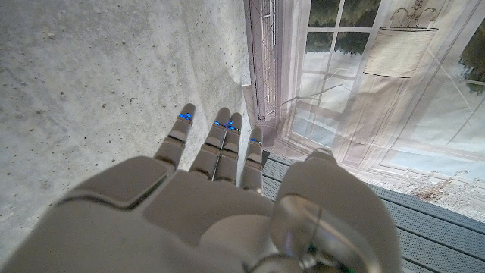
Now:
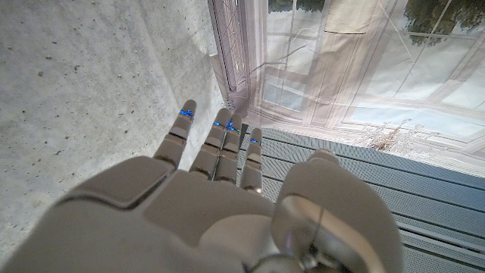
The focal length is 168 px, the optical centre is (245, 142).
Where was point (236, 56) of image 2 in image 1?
[269, 89]
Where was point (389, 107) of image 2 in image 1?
[439, 155]
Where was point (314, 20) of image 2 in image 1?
[353, 61]
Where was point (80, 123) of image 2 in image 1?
[126, 147]
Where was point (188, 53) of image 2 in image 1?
[223, 84]
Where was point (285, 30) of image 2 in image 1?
[320, 69]
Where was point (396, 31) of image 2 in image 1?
[449, 78]
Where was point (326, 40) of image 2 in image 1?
[365, 81]
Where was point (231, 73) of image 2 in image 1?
[262, 104]
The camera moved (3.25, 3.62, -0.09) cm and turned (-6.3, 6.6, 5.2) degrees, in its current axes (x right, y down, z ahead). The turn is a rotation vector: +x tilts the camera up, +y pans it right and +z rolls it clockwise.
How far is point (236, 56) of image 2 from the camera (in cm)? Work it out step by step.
Same point in image 1: (269, 89)
Lens distortion: small, but non-square pixels can throw off triangulation
Depth ≈ 68.3 cm
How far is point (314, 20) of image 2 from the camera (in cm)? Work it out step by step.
Same point in image 1: (353, 61)
Lens distortion: small, but non-square pixels can throw off triangulation
Depth ≈ 50.8 cm
